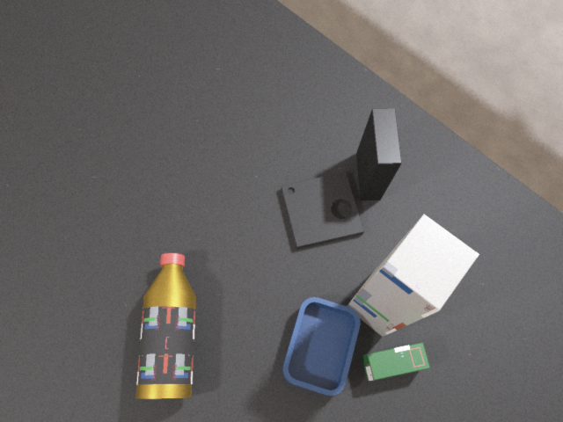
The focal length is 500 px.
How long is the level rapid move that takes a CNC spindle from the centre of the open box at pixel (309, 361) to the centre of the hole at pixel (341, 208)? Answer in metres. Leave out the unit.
0.187
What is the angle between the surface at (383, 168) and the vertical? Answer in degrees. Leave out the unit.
1
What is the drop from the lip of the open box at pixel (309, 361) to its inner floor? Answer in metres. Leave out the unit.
0.027
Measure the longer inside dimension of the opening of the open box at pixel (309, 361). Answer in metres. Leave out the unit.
0.096
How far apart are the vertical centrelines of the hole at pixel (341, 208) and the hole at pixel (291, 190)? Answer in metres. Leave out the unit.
0.075
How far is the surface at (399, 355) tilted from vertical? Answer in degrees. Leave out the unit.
90
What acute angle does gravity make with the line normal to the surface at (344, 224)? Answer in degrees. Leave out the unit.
0
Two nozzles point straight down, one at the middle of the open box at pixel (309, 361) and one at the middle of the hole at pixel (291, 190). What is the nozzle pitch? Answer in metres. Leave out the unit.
0.214
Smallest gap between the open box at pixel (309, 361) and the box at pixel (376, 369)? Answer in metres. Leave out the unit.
0.015
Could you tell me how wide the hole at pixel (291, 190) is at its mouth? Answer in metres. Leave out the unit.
0.010
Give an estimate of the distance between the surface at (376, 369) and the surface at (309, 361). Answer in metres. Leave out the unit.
0.087
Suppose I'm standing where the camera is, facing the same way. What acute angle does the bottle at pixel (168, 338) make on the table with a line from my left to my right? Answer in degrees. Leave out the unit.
89
